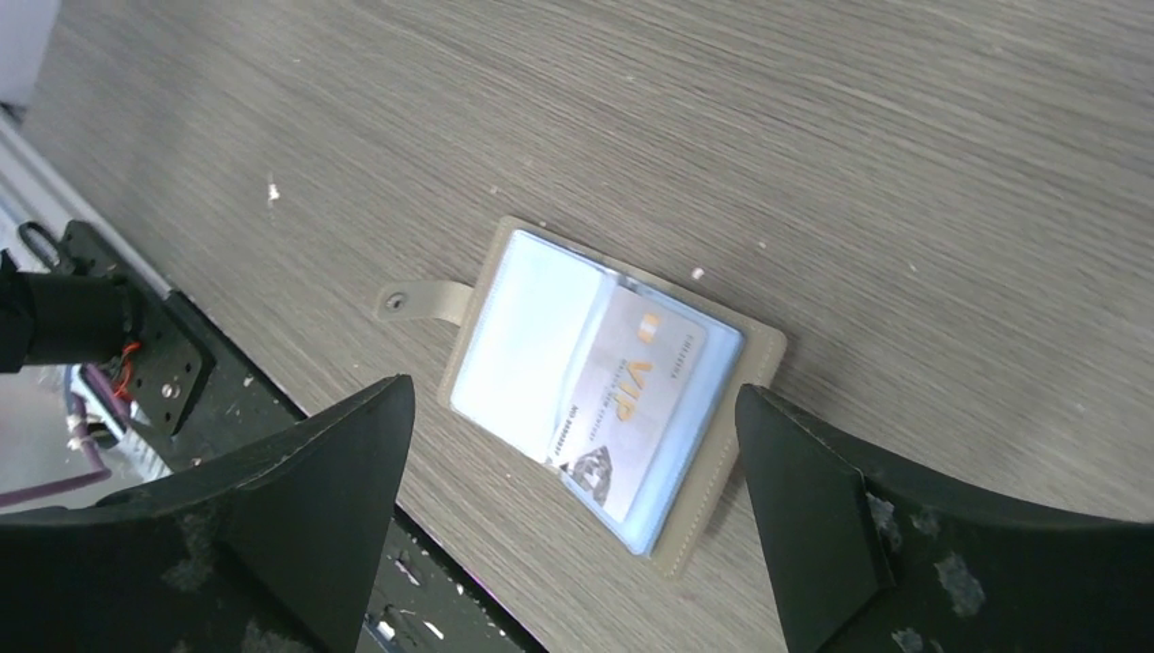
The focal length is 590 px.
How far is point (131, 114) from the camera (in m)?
0.440
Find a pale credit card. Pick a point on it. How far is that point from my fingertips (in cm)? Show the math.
Where the fingertips would meet: at (568, 395), depth ≈ 14.9 cm
Pale credit card: at (647, 340), depth ≈ 24.0 cm
Ahead = object depth - fingertip depth = 24.0 - 14.9 = 9.1 cm
Right of the fingertips ≈ 3.0 cm
Down from the fingertips ≈ -1.2 cm
Total distance = √(ahead² + right² + down²) = √(9.1² + 3.0² + (-1.2)²) = 9.7 cm
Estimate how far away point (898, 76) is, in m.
0.223
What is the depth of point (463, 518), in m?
0.304
